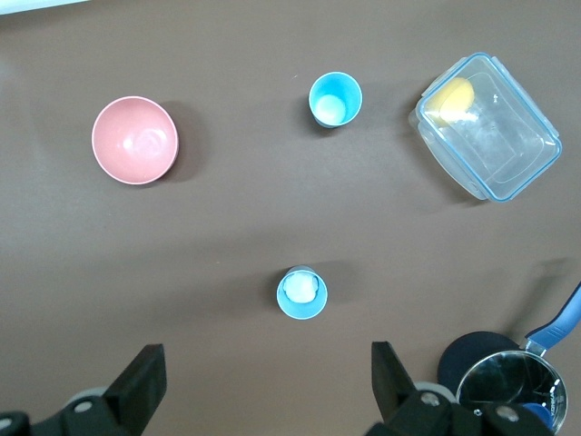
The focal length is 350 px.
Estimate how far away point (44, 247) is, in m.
0.60
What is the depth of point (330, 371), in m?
0.62
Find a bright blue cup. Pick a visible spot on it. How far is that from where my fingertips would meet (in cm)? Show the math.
Where the fingertips would meet: at (269, 347), depth ≈ 16.4 cm
Bright blue cup: at (336, 95), depth ≈ 56.8 cm
Ahead = object depth − fingertip depth = 56.8 − 16.4 = 40.4 cm
Right of the fingertips ≈ 8.1 cm
Down from the fingertips ≈ -26.0 cm
Distance = √(ahead² + right² + down²) = √(40.4² + 8.1² + (-26.0)²) = 48.7 cm
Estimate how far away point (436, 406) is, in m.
0.10
